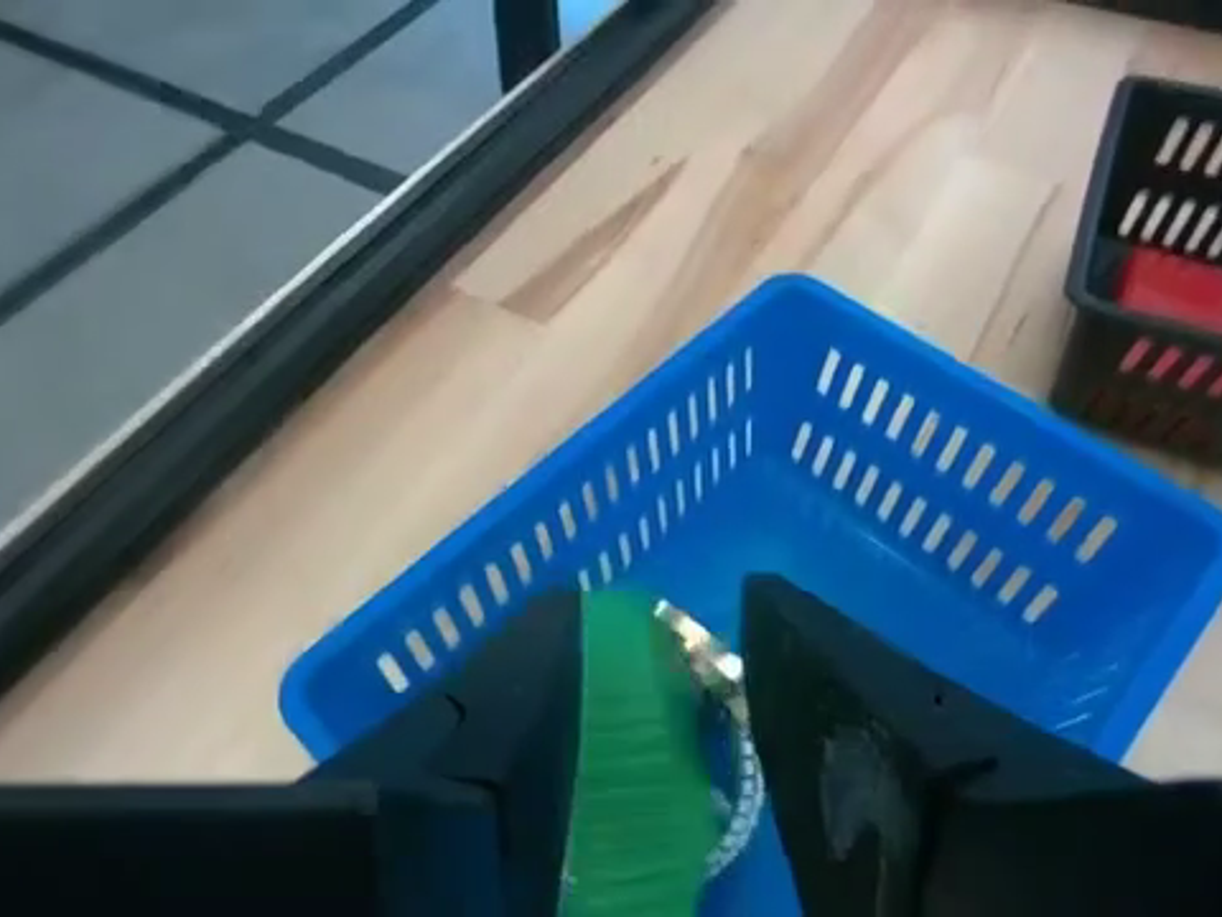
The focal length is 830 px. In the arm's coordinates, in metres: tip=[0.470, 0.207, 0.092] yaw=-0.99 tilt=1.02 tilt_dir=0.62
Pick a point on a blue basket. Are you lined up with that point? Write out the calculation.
Blue basket: at (971, 551)
Where the gripper would land if lowered vertically: (668, 819)
Gap right in the image ≈ 0.077 m
Gap up in the image ≈ 0.057 m
Image right, in the arm's axes = (cos(yaw), sin(yaw)) = (cos(-0.99), sin(-0.99)) = (0.549, -0.836)
Image up, in the arm's axes = (-sin(yaw), cos(yaw)) = (0.836, 0.549)
Move = gap right × image right + gap up × image up = 0.077 × (0.549, -0.836) + 0.057 × (0.836, 0.549) = (0.090, -0.033) m
New position = tip + move = (0.470, 0.207) + (0.090, -0.033) = (0.560, 0.174) m
Distance to move = √(0.090² + (-0.033)²) = 0.096 m
Lined up (within 0.02 m)? 0.096 ≥ 0.02, so no
